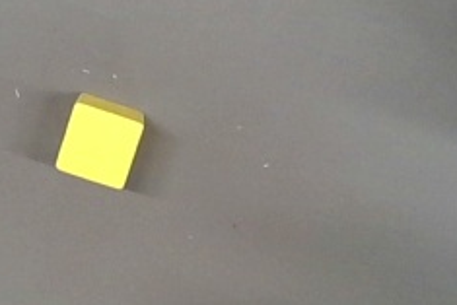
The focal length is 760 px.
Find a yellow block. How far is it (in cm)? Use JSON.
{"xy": [104, 129], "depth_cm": 51.5}
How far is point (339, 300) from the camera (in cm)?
58.2
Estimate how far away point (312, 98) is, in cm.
55.5
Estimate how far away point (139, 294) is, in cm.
58.5
